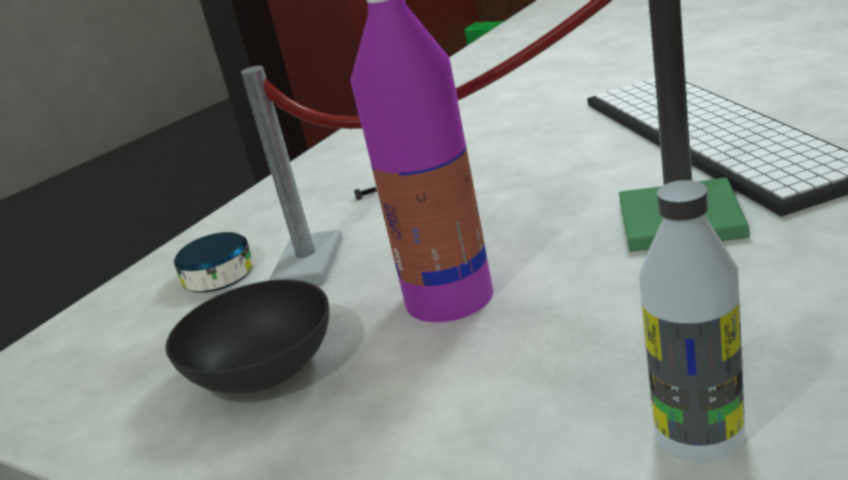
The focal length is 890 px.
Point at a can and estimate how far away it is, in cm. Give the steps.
Position in the image: (214, 262)
Opposite edges: (178, 274), (250, 250)
Apparent size = √((250 − 178)² + (274 − 250)²) = 76 px
Real size ≈ 8.2 cm
Distance = focal length × real size / apparent size = 890 × 8.2 / 76 = 96.0 cm
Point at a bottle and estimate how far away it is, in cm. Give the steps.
Position in the image: (692, 331)
Opposite edges: (643, 323), (740, 319)
Apparent size = √((740 − 643)² + (323 − 319)²) = 97 px
Real size ≈ 6.0 cm
Distance = focal length × real size / apparent size = 890 × 6.0 / 97 = 55.1 cm
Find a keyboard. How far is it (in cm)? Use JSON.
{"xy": [740, 147], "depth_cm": 100.4}
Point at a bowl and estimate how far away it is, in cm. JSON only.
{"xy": [250, 336], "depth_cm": 86.1}
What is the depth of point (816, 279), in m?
0.78
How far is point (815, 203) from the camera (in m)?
0.89
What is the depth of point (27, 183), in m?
3.92
